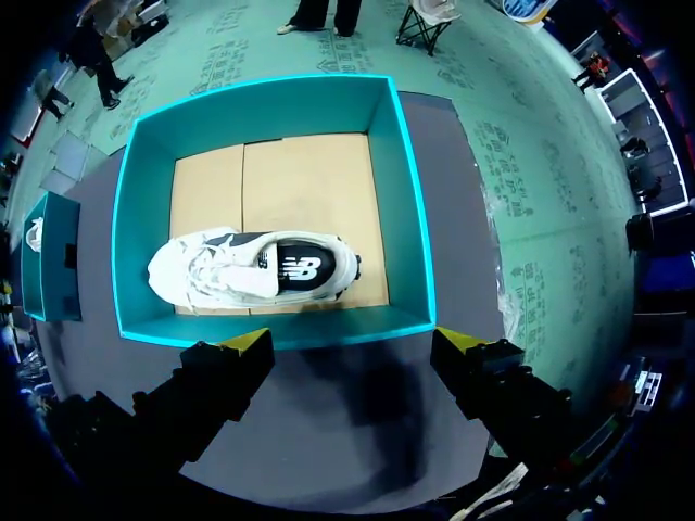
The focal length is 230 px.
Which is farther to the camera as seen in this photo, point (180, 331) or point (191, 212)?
point (191, 212)

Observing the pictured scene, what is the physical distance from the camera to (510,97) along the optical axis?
4.894ft

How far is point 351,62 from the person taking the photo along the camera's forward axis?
4.195 ft

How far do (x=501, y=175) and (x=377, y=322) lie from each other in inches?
63.13

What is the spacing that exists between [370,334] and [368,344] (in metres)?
0.154

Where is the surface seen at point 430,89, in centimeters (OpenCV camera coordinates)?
(57.7, -118.4, 132.8)

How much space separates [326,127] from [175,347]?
0.454 meters

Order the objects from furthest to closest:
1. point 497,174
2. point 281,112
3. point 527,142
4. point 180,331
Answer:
point 527,142 > point 497,174 > point 281,112 > point 180,331

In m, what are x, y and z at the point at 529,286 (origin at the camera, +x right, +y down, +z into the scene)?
(1.246, 0.255, 1.257)

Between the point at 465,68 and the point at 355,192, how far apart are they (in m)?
2.189

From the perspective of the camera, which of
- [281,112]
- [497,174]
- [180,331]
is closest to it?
[180,331]

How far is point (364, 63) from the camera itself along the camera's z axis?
129.0cm

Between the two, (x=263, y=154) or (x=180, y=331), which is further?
(x=263, y=154)

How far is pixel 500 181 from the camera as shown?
130.6 centimetres

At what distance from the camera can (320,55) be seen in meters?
1.262

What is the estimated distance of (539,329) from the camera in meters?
1.244

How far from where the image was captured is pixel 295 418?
0.988 ft

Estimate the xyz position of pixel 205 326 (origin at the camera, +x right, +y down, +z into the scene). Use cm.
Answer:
(-18.3, 9.6, 23.5)

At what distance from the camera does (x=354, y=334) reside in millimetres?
201

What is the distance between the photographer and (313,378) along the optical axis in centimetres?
31.5

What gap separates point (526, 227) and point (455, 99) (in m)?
1.088

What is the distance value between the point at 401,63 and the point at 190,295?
1963mm

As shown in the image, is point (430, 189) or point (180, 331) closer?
point (180, 331)
